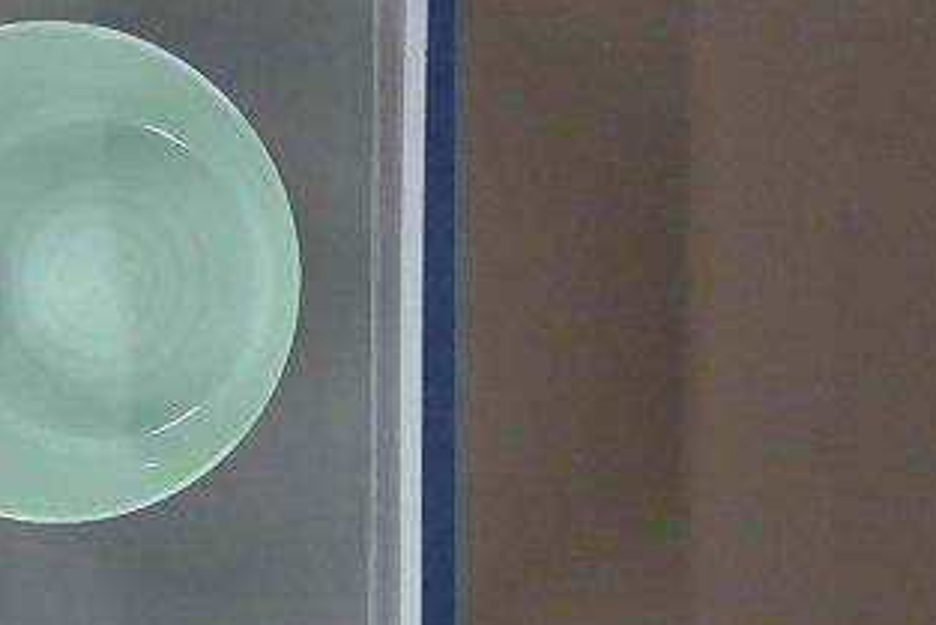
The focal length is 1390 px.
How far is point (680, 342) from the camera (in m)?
0.381
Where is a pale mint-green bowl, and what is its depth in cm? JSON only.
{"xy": [52, 258], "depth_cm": 38.1}
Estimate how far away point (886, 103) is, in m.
0.374
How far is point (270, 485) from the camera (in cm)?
38.8
